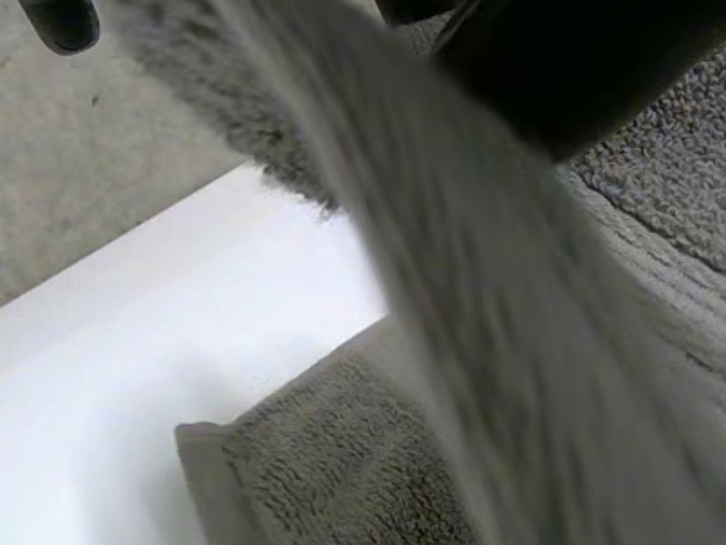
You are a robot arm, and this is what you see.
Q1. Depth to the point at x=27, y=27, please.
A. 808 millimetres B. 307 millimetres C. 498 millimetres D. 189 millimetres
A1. C

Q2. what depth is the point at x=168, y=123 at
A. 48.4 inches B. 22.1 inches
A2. B

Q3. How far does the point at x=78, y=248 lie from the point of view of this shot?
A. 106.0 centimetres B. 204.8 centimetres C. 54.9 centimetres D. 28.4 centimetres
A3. C

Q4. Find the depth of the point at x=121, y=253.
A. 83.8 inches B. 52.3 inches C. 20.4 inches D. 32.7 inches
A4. C

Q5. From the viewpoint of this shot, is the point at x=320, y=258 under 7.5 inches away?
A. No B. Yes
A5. A

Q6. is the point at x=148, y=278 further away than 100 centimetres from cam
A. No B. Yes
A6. A

